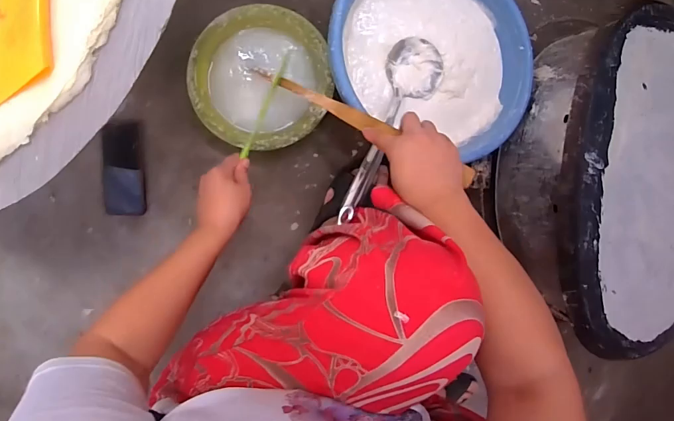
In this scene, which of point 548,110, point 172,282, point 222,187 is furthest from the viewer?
point 548,110

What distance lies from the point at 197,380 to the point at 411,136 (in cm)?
34.1

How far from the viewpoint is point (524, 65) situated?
603 mm

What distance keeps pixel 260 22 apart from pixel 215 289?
0.453m

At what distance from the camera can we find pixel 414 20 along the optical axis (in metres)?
0.607

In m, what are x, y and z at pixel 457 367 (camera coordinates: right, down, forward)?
(0.093, 0.118, 0.281)

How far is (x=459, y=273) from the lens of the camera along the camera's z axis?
29.0 cm

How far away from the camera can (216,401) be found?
26.6 centimetres

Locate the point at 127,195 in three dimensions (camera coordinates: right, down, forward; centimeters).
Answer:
(-35.8, -1.8, 63.9)

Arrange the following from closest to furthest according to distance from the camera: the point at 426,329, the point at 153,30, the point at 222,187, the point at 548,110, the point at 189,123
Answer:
the point at 426,329, the point at 153,30, the point at 222,187, the point at 548,110, the point at 189,123

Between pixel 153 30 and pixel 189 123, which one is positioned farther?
pixel 189 123

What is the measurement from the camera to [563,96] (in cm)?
54.0

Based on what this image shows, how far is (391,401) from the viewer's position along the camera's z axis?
0.294 metres

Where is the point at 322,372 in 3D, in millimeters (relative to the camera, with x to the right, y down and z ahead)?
(-7, 126, 301)

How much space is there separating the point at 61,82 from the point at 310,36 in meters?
0.406

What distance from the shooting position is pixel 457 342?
270 mm

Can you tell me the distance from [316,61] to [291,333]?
44.4 centimetres

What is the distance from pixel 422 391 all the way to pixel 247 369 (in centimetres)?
16.1

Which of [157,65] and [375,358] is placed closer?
[375,358]

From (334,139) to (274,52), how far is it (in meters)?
0.180

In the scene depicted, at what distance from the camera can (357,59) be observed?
0.613 meters

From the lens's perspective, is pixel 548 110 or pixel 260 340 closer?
pixel 260 340

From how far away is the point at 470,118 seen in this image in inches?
26.03
